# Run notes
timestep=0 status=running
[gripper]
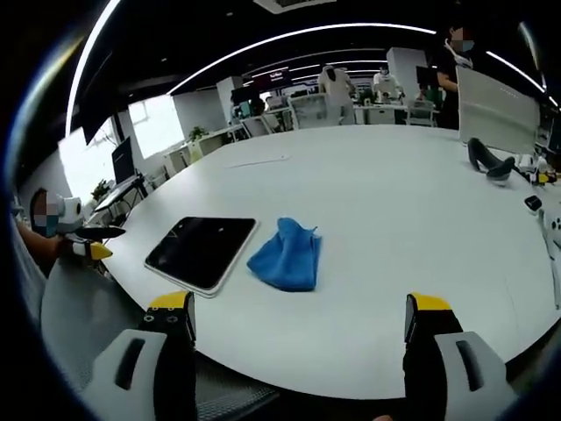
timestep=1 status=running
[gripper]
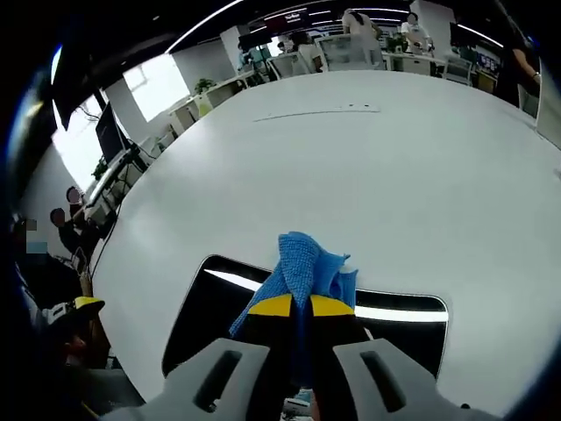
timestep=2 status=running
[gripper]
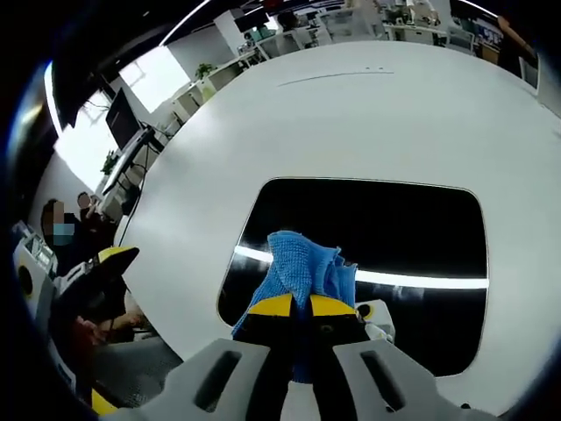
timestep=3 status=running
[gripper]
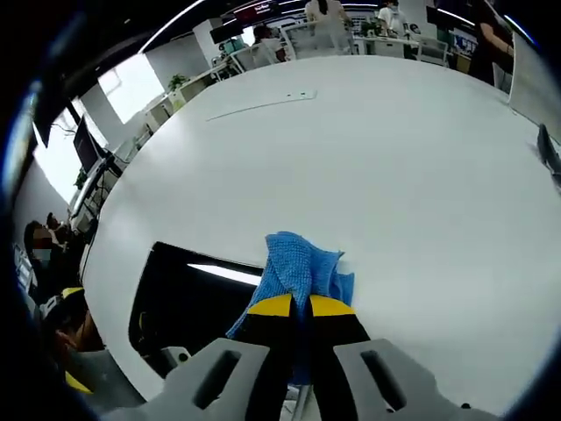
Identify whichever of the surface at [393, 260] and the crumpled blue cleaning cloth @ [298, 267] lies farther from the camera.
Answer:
the surface at [393, 260]
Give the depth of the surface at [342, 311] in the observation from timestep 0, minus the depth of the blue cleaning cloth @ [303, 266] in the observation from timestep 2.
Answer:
0.058 m
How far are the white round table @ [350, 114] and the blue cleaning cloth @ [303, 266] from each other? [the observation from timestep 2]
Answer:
~0.237 m
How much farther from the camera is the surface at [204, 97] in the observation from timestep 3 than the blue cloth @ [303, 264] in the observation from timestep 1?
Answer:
0.578 m
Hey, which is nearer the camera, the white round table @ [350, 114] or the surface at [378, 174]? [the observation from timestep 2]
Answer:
the surface at [378, 174]
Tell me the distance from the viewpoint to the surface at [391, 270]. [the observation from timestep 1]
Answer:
~0.129 m
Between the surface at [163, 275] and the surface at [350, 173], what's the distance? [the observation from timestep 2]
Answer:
~0.280 m
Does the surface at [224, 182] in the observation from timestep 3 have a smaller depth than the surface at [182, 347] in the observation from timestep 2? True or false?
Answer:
false
